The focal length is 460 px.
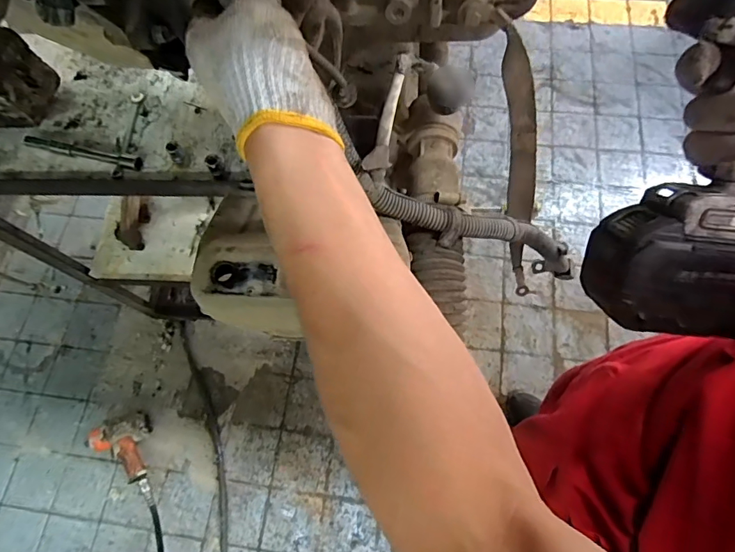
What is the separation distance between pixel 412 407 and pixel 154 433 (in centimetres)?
138.0

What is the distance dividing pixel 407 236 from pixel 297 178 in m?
0.192

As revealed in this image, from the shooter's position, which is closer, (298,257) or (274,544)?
(298,257)

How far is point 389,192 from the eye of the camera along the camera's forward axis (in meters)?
0.386

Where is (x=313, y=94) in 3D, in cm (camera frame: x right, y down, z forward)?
(-3.3, -11.1, 28.0)

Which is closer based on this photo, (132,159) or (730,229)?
(730,229)

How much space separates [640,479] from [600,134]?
5.378 feet

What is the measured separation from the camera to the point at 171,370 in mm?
1460

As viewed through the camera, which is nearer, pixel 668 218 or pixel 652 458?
pixel 668 218

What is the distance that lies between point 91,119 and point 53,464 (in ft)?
3.816

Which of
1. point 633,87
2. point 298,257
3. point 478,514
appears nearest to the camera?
point 478,514

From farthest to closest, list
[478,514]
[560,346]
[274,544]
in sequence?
[560,346] → [274,544] → [478,514]

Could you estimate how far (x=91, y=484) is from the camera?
53.34 inches

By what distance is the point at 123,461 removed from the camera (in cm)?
133.5

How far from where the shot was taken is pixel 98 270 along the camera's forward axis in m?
1.116

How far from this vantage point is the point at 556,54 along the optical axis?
6.106 feet

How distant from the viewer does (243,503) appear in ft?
4.293

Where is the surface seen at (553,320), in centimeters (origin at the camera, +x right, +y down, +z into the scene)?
(57.7, 13.9, 143.4)

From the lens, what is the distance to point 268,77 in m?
0.261

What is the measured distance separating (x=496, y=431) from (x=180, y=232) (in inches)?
42.64

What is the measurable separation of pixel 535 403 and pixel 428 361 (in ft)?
4.073

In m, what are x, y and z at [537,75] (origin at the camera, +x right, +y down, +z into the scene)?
(0.700, -0.827, 1.896)

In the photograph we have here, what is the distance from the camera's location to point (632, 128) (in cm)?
168.0
